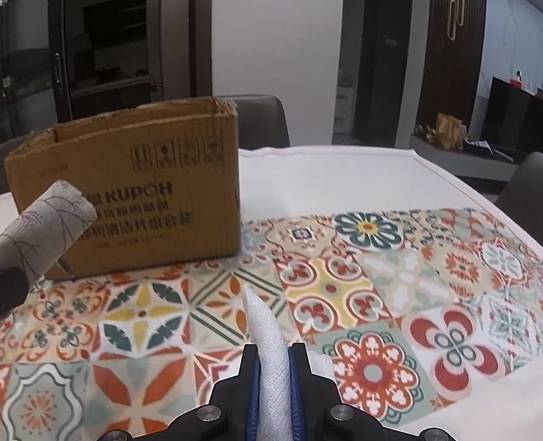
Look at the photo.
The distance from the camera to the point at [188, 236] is 30.1 centimetres.
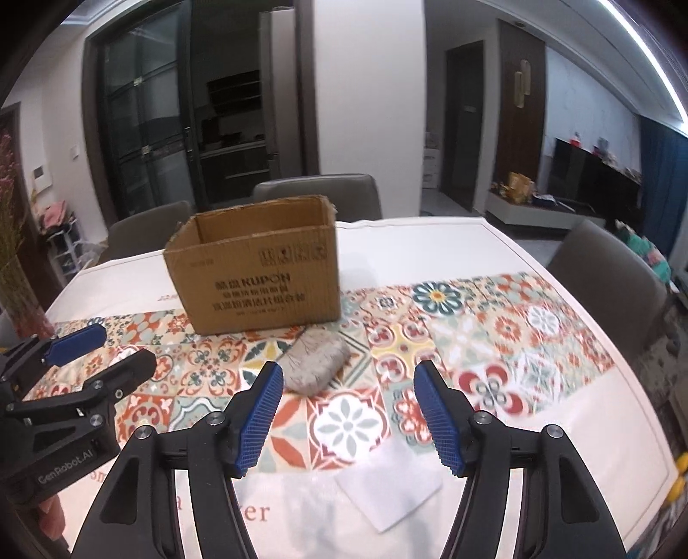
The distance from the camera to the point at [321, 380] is 28.8 centimetres.
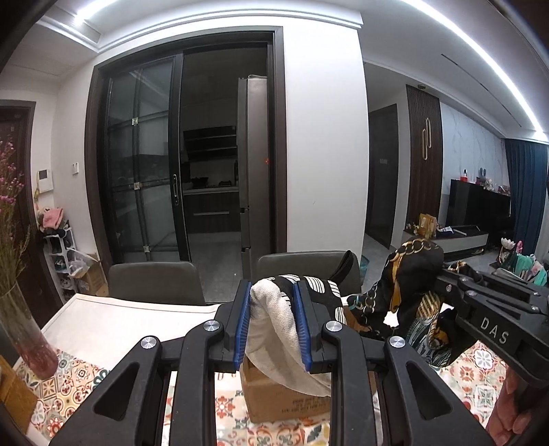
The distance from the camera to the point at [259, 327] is 11.8 centimetres.
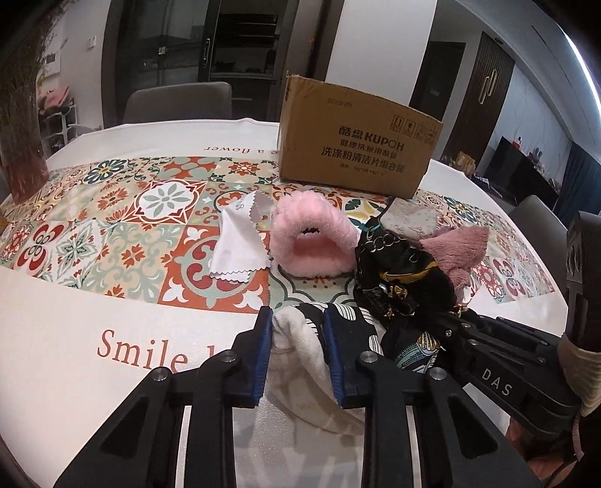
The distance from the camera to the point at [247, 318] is 16.9 centimetres.
